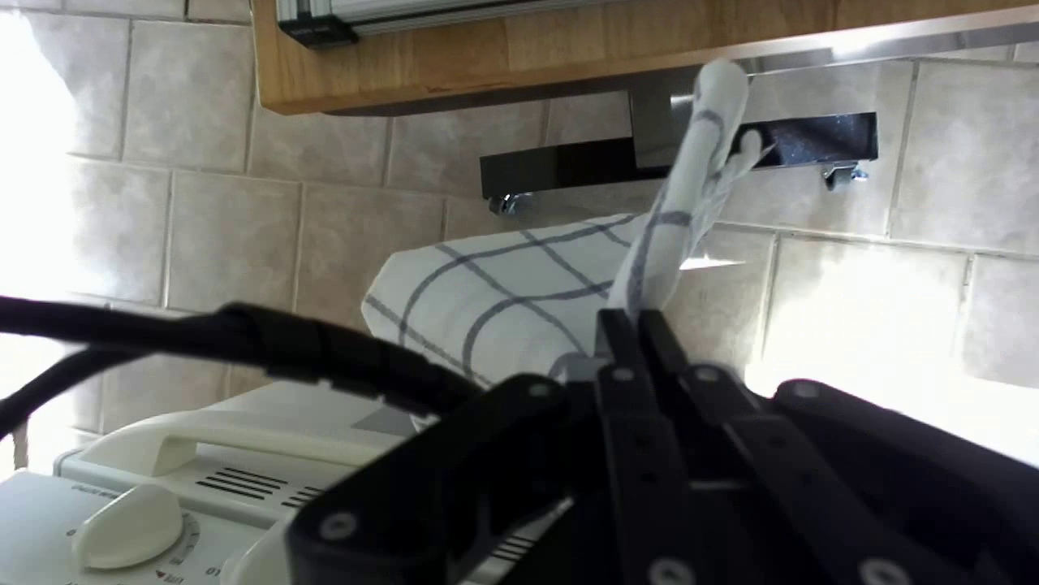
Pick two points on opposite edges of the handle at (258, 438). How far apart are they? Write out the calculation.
Real span ≈ 19.7 cm
Endpoints: (87, 447), (373, 433)
Span in pixels = √((373 - 87)² + (447 - 433)²) = 286 px
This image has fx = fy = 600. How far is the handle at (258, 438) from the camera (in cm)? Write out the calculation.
Depth = focal length × real span / span in pixels = 600 × 19.7 / 286 = 41.3 cm
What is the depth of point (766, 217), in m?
1.040
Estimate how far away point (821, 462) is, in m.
0.093
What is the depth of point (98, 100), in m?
1.279
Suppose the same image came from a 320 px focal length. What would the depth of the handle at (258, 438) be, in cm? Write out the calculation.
Depth = focal length × real span / span in pixels = 320 × 19.7 / 286 = 22.0 cm
